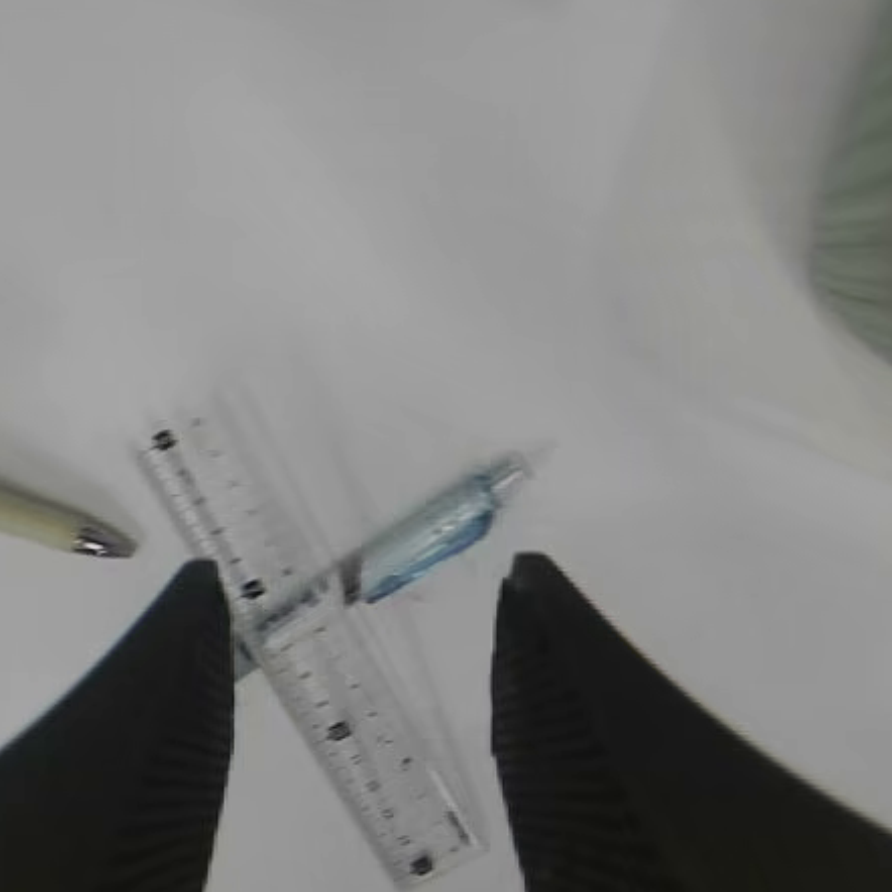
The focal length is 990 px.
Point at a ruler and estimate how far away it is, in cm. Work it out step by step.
Position in the image: (301, 632)
Edge pixels: (265, 673), (353, 623)
Size in the image = sqrt((353 - 265)^2 + (673 - 623)^2) = 101 px
Actual size ≈ 2.9 cm
Depth = focal length * actual size / size in the image = 990 * 2.9 / 101 = 28.4 cm
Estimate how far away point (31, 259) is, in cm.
29.4
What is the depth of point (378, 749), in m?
0.294
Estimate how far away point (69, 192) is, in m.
0.291
